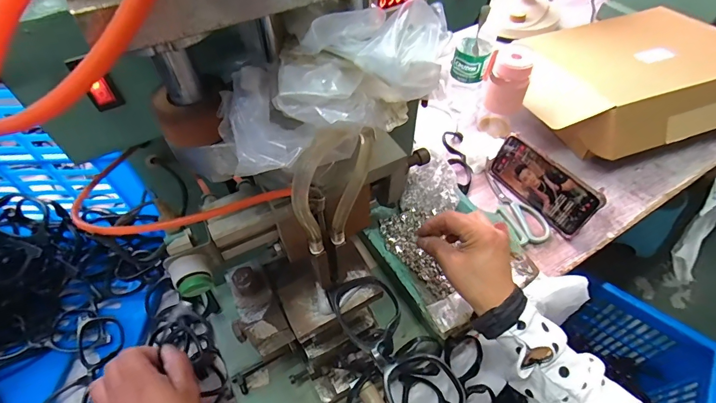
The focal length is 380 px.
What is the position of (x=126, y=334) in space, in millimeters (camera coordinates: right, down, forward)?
(-271, 156, 441)

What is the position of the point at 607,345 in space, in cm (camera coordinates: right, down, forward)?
(65.7, 37.9, 98.7)

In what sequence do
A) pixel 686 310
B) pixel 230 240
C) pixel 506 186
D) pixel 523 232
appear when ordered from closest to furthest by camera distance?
pixel 230 240 → pixel 523 232 → pixel 506 186 → pixel 686 310

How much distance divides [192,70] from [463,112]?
2.128 ft

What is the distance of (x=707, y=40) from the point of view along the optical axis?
0.767 meters

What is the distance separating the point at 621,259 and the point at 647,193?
36.02 inches

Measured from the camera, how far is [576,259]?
0.530 metres

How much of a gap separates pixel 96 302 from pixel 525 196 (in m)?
0.615

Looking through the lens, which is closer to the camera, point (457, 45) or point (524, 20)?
point (457, 45)

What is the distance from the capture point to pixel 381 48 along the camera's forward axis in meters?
0.131

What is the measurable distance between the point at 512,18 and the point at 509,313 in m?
0.788

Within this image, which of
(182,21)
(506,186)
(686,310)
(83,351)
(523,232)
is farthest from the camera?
(686,310)

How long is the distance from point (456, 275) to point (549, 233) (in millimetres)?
278

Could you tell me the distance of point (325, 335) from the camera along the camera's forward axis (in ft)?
1.125

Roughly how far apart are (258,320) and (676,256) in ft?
3.117

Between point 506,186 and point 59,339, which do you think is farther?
point 506,186

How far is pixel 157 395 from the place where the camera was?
320mm

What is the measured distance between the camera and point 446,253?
14.44 inches

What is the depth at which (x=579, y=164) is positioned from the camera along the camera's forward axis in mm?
653

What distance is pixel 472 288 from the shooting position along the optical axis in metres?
0.346

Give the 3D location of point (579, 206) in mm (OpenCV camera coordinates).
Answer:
(311, 6, 526)

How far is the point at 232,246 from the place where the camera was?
243mm

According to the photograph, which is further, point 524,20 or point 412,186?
point 524,20
